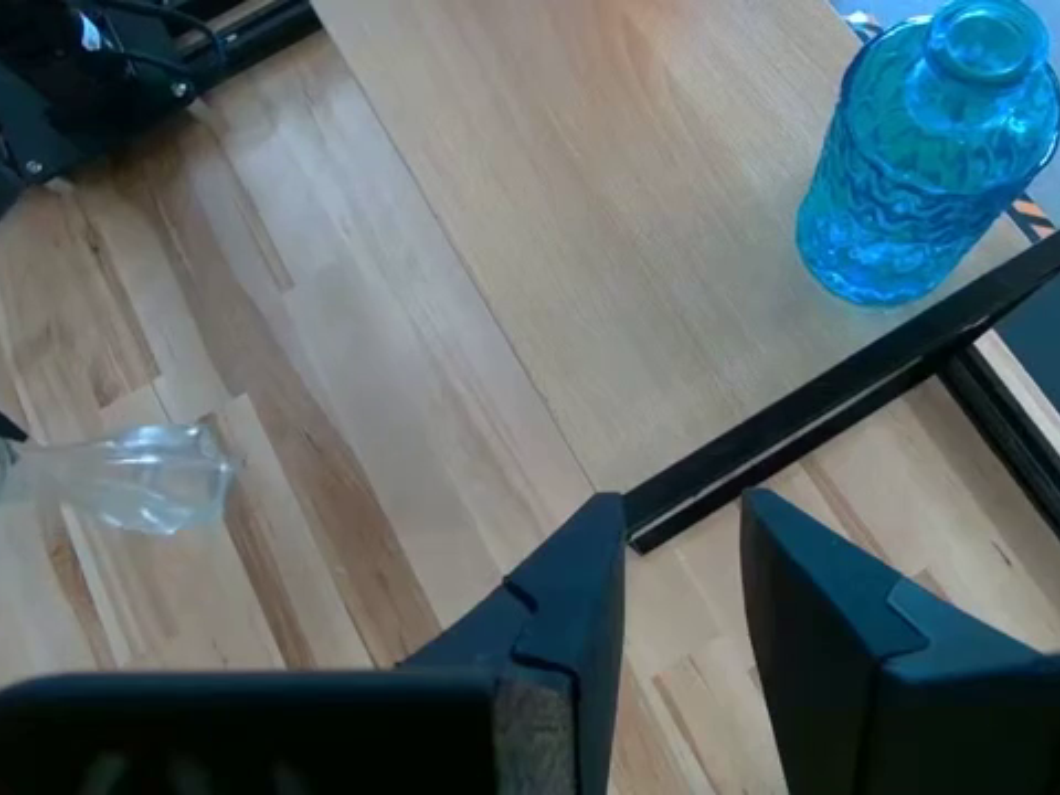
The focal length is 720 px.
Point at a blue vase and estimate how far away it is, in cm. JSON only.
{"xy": [946, 120], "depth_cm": 19.1}
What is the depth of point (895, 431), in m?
0.414
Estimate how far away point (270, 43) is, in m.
0.504
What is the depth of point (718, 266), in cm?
29.0
